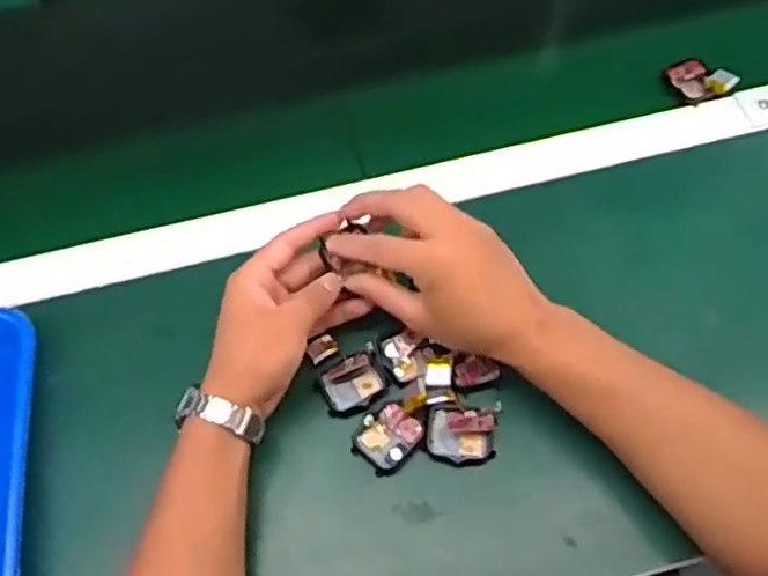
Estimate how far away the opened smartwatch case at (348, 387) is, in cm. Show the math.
Endpoints: (323, 397), (382, 368)
Real span ≈ 4.6 cm
Apparent span = √((382 - 323)² + (397 - 368)²) = 66 px
Focal length ≈ 770 px
Depth = focal length · real span / apparent span = 770 · 4.6 / 66 = 53.7 cm
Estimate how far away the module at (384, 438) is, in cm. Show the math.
Endpoints: (422, 420), (375, 471)
Real span ≈ 4.7 cm
Apparent span = √((422 - 375)² + (471 - 420)²) = 69 px
Depth = focal length · real span / apparent span = 770 · 4.7 / 69 = 52.4 cm
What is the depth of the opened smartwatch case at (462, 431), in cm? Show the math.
Endpoints: (426, 435), (493, 435)
Real span ≈ 4.5 cm
Apparent span = 493 - 426 = 67 px
Depth = focal length · real span / apparent span = 770 · 4.5 / 67 = 51.7 cm
